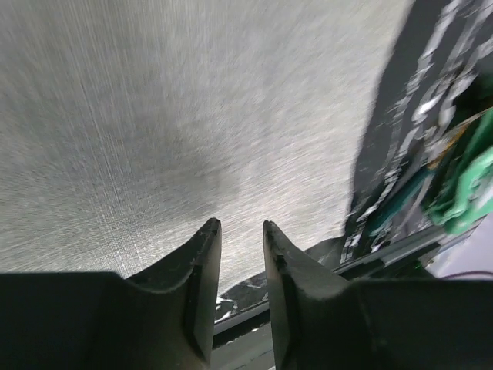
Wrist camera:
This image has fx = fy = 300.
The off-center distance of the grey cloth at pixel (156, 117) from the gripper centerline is 34 mm to the left.
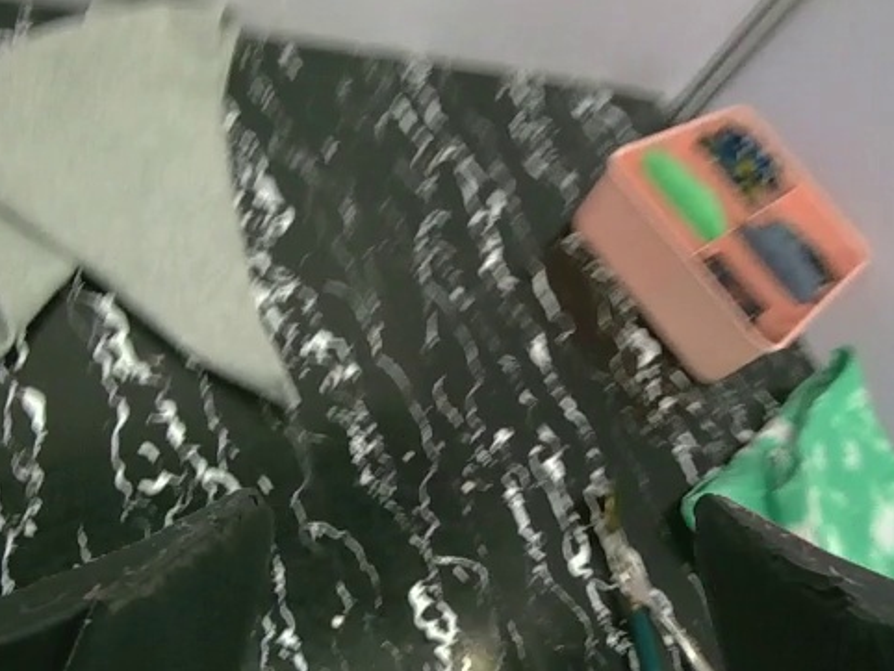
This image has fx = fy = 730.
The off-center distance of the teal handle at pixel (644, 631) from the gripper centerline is 109 mm to the right.
